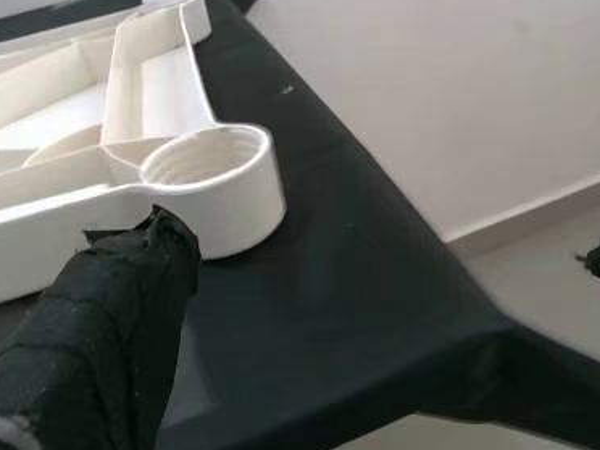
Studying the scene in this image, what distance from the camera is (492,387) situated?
22.9 centimetres

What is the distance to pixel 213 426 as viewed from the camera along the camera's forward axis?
20.7 centimetres

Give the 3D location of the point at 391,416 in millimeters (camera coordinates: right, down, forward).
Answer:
(30, 62, 214)

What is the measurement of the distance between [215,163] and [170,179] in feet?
0.078

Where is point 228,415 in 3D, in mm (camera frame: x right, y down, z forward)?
(-21, 58, 209)

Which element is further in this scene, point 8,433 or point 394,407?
point 394,407

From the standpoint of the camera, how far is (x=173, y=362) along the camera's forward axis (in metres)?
0.092

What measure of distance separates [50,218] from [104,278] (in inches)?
8.05

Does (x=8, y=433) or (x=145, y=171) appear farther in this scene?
(x=145, y=171)

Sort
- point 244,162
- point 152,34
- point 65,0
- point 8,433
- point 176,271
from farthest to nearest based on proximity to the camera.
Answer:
point 65,0
point 152,34
point 244,162
point 176,271
point 8,433

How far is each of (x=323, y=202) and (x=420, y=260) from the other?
6.0 centimetres

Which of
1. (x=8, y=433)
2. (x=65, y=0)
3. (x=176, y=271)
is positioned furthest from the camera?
(x=65, y=0)

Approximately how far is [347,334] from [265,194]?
77 millimetres

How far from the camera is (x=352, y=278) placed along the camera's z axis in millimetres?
248

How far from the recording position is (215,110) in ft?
1.347

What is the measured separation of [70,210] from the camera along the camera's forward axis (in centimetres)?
26.8

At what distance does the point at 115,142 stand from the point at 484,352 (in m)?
0.188

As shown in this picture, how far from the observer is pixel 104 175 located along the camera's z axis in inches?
11.89

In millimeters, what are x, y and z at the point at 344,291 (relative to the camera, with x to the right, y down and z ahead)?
(17, 24, 243)

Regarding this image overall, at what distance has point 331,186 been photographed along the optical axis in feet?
0.992

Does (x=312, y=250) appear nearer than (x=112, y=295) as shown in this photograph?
No

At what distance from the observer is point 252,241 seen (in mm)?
276
